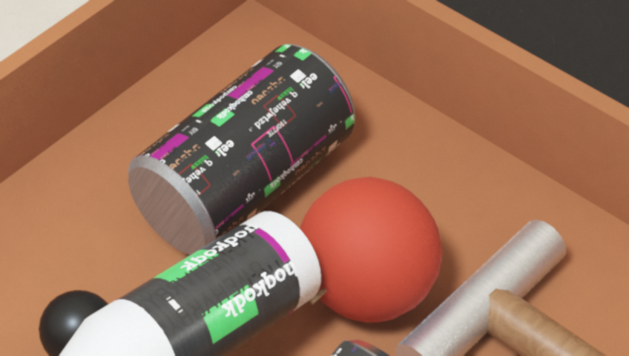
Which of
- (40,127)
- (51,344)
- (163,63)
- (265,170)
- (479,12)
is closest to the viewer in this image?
(51,344)

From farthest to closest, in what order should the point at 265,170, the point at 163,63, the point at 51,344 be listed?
1. the point at 163,63
2. the point at 265,170
3. the point at 51,344

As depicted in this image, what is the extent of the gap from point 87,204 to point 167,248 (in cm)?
5.8

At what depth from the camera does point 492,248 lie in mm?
817

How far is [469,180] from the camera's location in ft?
2.79

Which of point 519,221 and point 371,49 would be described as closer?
point 519,221

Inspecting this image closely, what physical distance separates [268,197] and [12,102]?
0.15 m

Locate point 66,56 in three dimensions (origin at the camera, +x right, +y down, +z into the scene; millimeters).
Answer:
(-141, -69, 841)

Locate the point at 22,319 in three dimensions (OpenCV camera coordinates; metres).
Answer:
(-0.156, 0.075, 0.789)

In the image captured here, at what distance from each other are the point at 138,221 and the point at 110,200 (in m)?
0.02

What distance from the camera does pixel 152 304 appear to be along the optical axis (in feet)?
2.23

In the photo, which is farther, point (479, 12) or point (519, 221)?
point (479, 12)

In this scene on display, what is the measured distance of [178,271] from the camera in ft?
2.30

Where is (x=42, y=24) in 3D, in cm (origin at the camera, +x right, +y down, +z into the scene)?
(-34.1, -19.3, 185.7)

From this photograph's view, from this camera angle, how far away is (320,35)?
92.6cm

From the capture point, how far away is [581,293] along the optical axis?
795mm

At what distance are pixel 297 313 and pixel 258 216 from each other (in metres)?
0.07

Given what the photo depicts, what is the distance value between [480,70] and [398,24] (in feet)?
0.20

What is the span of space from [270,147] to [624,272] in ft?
0.67

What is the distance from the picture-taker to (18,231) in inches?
32.67

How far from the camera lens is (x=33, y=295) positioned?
80.0cm

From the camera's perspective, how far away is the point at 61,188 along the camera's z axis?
851mm

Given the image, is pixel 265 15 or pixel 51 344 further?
pixel 265 15
